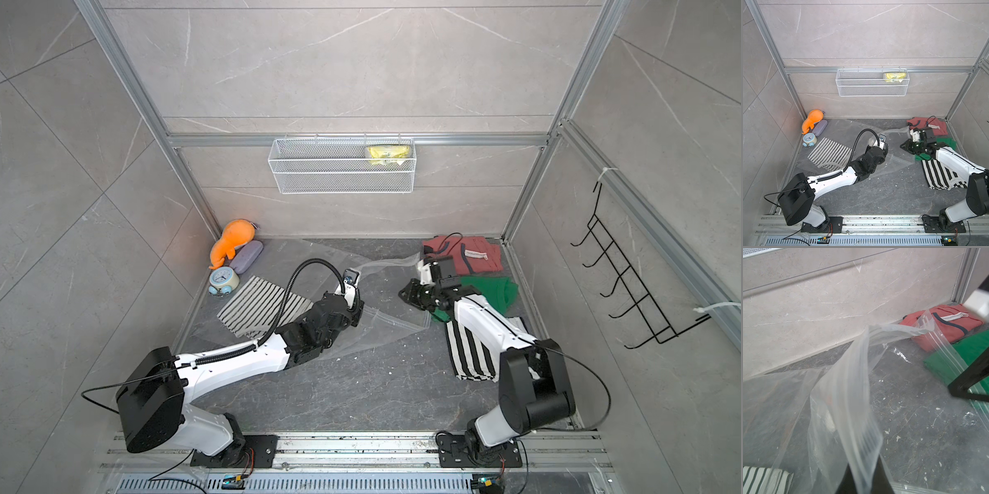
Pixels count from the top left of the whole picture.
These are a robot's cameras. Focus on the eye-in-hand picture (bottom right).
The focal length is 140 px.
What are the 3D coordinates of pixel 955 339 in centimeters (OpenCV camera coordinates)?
(28.6, -9.3, 43.8)

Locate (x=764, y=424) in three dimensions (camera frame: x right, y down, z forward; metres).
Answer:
(-0.257, 0.126, 0.348)

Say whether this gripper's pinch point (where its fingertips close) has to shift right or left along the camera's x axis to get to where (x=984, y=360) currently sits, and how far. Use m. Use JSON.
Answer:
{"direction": "right", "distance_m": 0.127}

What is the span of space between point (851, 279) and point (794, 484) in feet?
1.661

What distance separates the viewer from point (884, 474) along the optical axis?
0.064m

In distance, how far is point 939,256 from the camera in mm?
499

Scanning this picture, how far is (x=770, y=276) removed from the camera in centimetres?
34.7

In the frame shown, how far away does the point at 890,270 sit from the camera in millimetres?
460

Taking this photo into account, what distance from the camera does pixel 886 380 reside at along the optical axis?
1.261ft

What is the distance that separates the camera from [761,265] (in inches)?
12.91

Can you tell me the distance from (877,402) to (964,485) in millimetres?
202

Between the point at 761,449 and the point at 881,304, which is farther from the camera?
the point at 881,304

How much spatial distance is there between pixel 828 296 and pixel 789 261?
0.410ft

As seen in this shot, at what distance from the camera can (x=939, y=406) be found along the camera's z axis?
31.8 cm

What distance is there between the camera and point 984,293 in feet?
0.517

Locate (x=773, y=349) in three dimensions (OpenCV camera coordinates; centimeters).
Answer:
(-31.3, -6.8, 45.9)

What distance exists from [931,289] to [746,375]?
2.552ft

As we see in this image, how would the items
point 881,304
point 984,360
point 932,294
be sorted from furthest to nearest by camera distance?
1. point 932,294
2. point 881,304
3. point 984,360

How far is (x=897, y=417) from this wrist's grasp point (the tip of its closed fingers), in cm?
23.6

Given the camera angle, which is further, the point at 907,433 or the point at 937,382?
the point at 937,382

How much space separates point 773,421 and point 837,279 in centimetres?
41.6

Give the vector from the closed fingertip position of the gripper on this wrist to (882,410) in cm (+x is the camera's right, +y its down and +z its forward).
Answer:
(3.9, 4.0, 23.4)

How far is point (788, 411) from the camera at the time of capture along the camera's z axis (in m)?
0.364

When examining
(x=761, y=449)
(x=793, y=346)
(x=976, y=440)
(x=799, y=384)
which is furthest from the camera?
(x=793, y=346)

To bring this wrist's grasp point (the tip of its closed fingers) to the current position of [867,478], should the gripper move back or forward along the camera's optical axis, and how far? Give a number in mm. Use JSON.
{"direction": "back", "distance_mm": 35}

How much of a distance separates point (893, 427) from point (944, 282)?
0.617 meters
